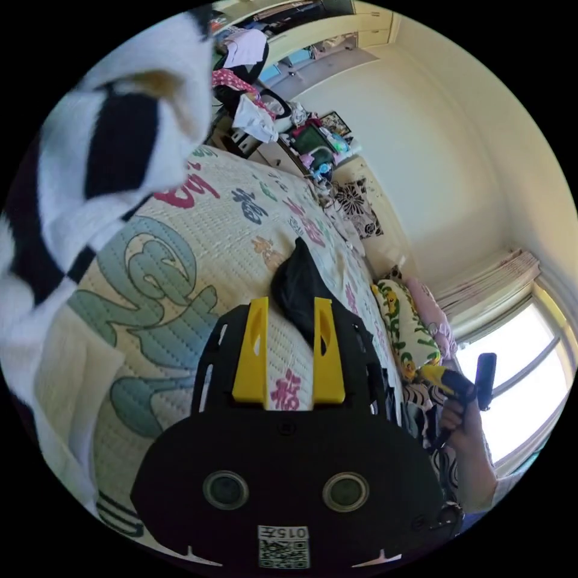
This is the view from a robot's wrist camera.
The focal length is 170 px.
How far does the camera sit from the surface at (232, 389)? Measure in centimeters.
approximately 6.3cm
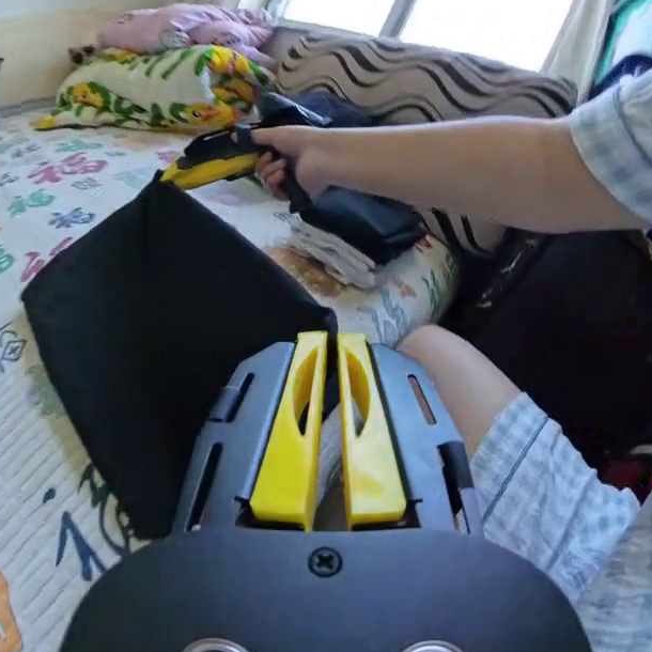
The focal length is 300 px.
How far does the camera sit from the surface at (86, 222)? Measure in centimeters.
approximately 55.8cm
